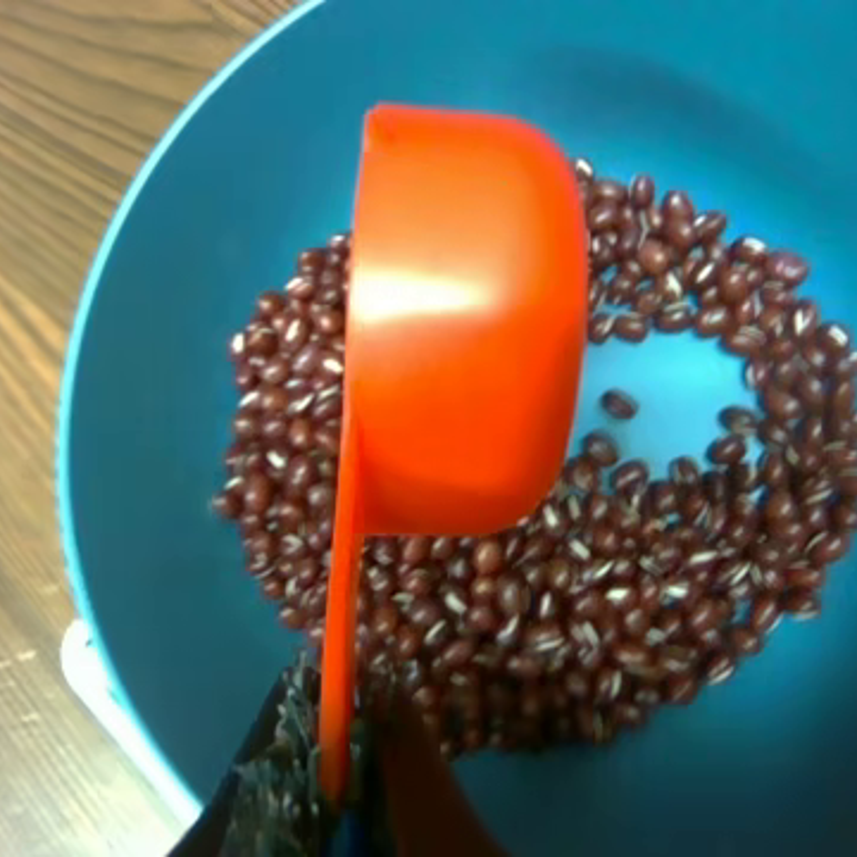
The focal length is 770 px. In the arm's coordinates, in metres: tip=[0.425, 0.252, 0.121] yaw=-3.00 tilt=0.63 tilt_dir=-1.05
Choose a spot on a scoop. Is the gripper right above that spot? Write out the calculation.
Scoop: pixel (467, 282)
Going straight down, the gripper lands at: (444, 639)
Gap right in the picture ≈ 0.014 m
Gap up in the picture ≈ 0.051 m
Picture right, in the arm's axes = (cos(yaw), sin(yaw)) = (cos(-3.00), sin(-3.00)) = (-0.990, -0.141)
Picture up, in the arm's axes = (-sin(yaw), cos(yaw)) = (0.141, -0.990)
Move = gap right × picture right + gap up × picture up = 0.014 × (-0.990, -0.141) + 0.051 × (0.141, -0.990) = (-0.007, -0.052) m
New position = tip + move = (0.425, 0.252) + (-0.007, -0.052) = (0.418, 0.200) m
Length of the move = √((-0.007)² + (-0.052)²) = 0.052 m
Lined up (within 0.02 m)? 0.052 ≥ 0.02, so no
